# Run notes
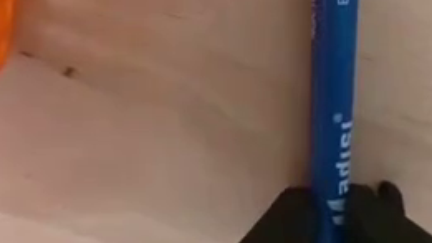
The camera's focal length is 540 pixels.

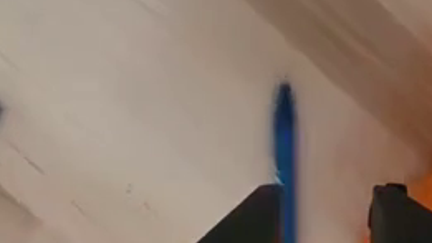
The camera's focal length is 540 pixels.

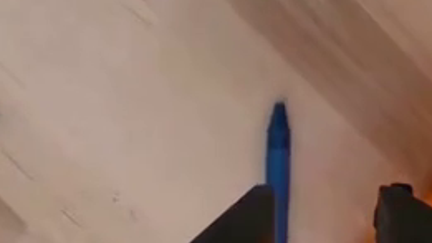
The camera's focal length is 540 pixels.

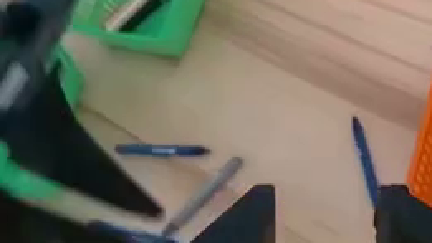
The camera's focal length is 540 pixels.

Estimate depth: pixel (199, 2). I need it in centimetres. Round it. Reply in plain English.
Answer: I'd estimate 50 cm.
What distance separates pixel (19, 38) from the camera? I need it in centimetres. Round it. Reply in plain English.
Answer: The depth is 22 cm.
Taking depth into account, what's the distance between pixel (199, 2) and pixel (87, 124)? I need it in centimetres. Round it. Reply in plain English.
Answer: My estimate is 15 cm.
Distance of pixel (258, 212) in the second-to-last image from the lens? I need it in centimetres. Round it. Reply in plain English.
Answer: Maybe 9 cm.
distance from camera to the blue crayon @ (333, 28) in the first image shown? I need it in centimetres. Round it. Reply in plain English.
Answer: Depth: 8 cm.
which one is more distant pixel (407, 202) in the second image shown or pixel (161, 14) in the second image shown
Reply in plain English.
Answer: Pixel (161, 14) in the second image shown, by depth.
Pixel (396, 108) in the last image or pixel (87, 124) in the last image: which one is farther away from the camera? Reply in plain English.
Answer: The farther one is pixel (87, 124) in the last image.
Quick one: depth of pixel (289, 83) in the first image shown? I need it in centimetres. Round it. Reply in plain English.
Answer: Roughly 10 cm from the viewpoint.
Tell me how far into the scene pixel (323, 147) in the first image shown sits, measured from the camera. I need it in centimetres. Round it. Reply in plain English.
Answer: Pixel (323, 147) in the first image shown sits about 9 cm away.
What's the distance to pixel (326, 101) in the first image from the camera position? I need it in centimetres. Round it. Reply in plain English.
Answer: The depth is 9 cm.
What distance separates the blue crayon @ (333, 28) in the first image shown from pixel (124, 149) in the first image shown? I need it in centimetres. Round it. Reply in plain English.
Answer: It comes to 5 cm.
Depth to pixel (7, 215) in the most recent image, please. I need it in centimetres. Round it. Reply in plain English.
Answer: I'd say 21 cm.
